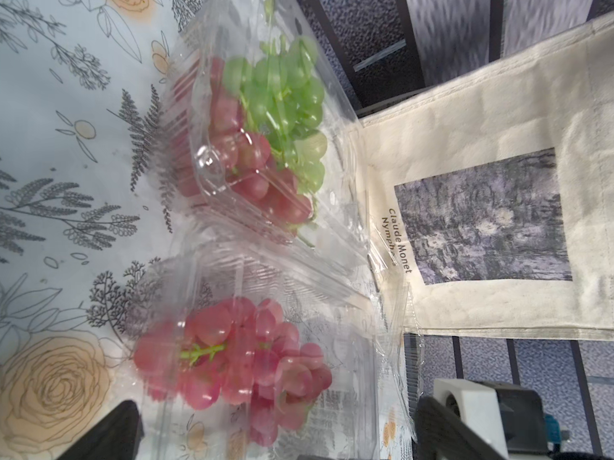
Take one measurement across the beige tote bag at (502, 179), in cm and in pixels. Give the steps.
Physical size ≈ 34.4 cm
Edges: (498, 61), (508, 337)
Apparent size = √((508 - 498)² + (337 - 61)²) = 276 px
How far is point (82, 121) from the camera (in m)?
0.128
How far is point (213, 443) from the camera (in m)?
0.168
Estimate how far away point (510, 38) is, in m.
0.371
